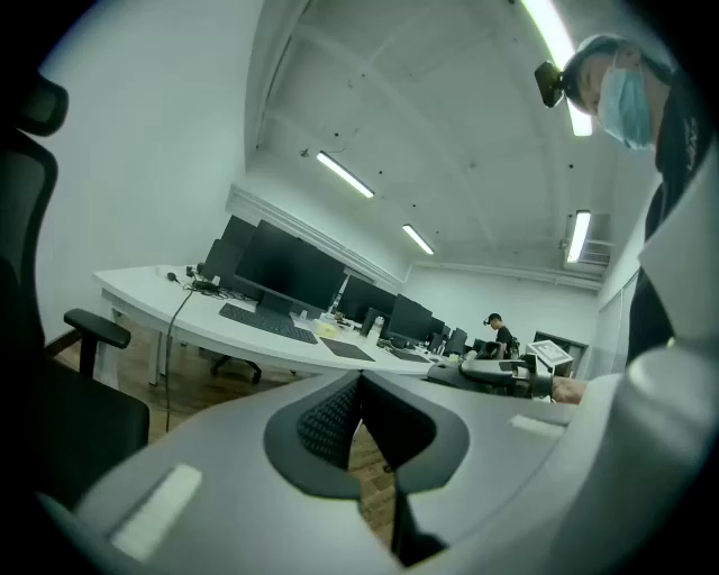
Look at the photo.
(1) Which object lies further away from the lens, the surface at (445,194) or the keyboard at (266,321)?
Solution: the surface at (445,194)
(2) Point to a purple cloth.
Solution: not in view
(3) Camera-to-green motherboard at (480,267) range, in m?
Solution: not in this picture
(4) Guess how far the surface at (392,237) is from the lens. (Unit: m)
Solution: 4.84 metres
